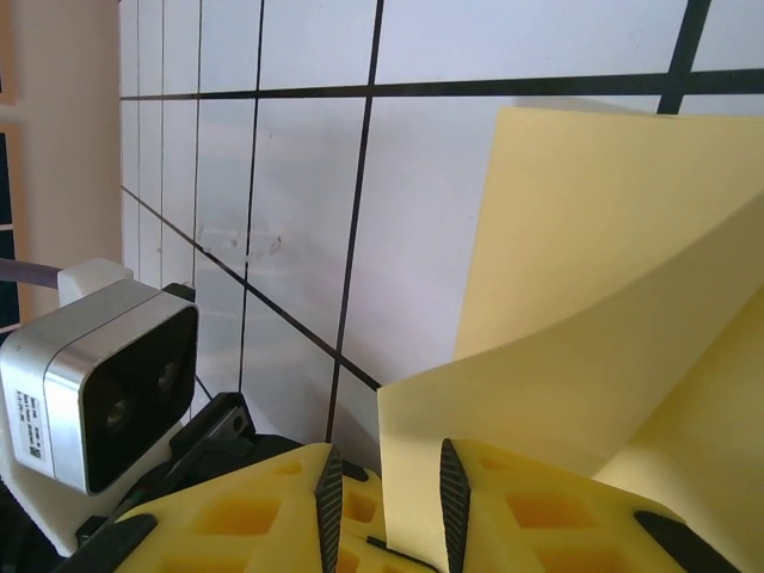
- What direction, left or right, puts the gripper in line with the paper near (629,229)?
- right
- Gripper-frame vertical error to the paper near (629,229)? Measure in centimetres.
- 4.2 cm up
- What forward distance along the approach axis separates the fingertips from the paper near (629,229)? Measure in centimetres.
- about 2.1 cm
